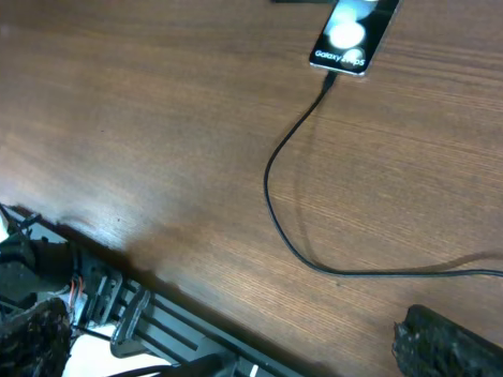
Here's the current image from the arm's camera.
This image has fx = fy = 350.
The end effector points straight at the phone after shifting 13 centimetres right and 7 centimetres up.
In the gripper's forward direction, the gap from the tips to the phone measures 37 centimetres.
